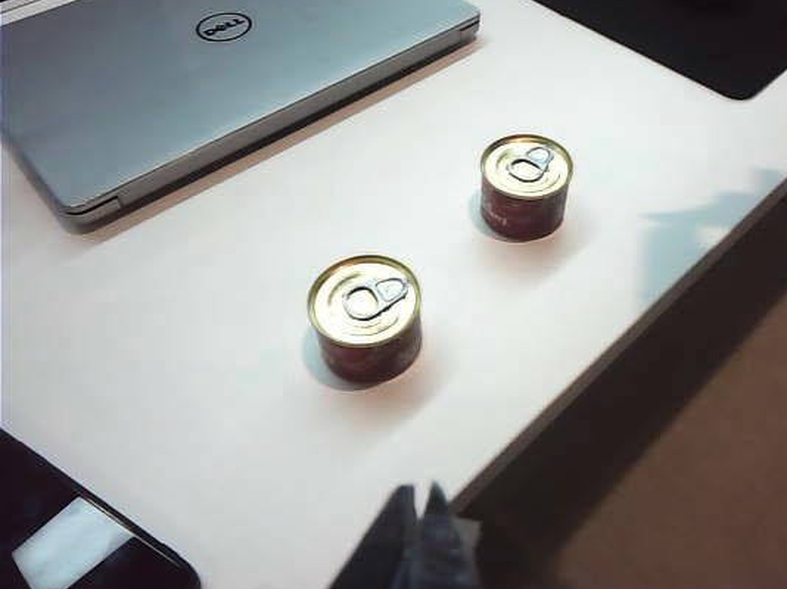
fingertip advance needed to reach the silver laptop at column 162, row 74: 39.1 cm
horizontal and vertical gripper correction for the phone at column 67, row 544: Left 15.9 cm / down 15.6 cm
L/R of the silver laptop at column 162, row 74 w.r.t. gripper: Left
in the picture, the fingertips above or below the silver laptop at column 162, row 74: Below
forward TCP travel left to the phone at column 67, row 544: 11.1 cm
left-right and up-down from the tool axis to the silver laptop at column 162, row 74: Left 21.4 cm / down 4.1 cm
